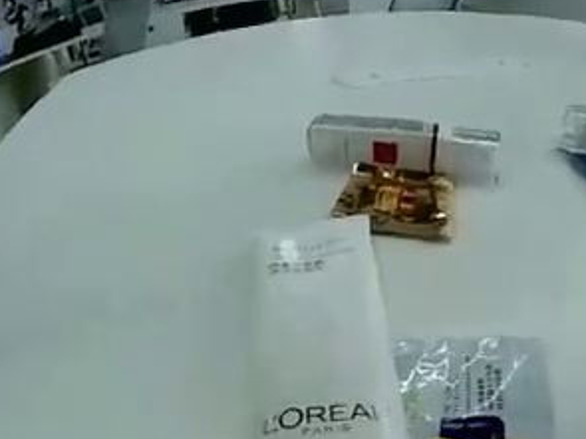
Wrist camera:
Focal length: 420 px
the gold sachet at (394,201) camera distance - 231 mm.
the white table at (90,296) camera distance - 195 mm.
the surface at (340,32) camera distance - 714 mm.
